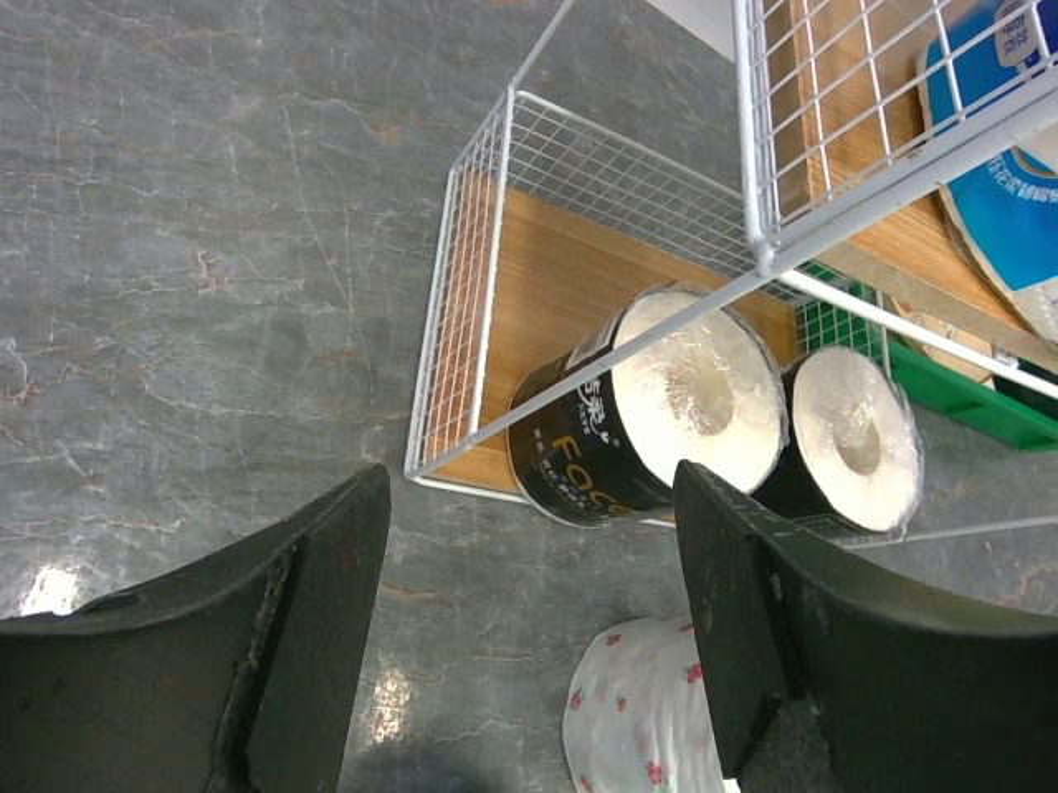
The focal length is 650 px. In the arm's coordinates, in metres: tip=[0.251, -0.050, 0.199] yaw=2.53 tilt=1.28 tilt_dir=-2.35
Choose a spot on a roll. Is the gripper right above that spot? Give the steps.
Roll: at (850, 463)
Going straight down, the gripper lands at: (339, 560)
Offset right in the image ≈ 0.229 m
Offset up in the image ≈ 0.050 m
Image right, in the arm's axes = (cos(yaw), sin(yaw)) = (cos(2.53), sin(2.53)) = (-0.819, 0.574)
Image up, in the arm's axes = (-sin(yaw), cos(yaw)) = (-0.574, -0.819)
Move = offset right × image right + offset up × image up = 0.229 × (-0.819, 0.574) + 0.050 × (-0.574, -0.819) = (-0.216, 0.090) m
Target = tip + move = (0.251, -0.050) + (-0.216, 0.090) = (0.035, 0.040) m
Distance to move = √((-0.216)² + 0.090²) = 0.234 m
Lined up (within 0.02 m)? 0.234 ≥ 0.02, so no
